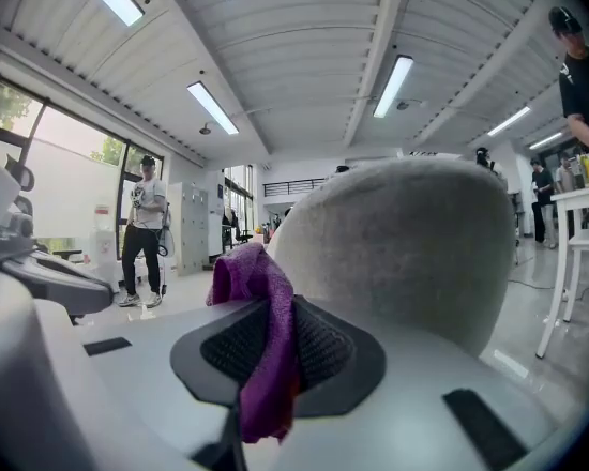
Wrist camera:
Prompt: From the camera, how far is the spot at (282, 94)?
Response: 2.04 metres

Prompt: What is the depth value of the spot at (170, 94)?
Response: 1.54 metres

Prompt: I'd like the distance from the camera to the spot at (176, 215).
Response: 2.83 metres

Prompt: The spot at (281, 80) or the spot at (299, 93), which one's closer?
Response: The spot at (281, 80)

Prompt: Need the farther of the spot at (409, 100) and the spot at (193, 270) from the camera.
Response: The spot at (193, 270)

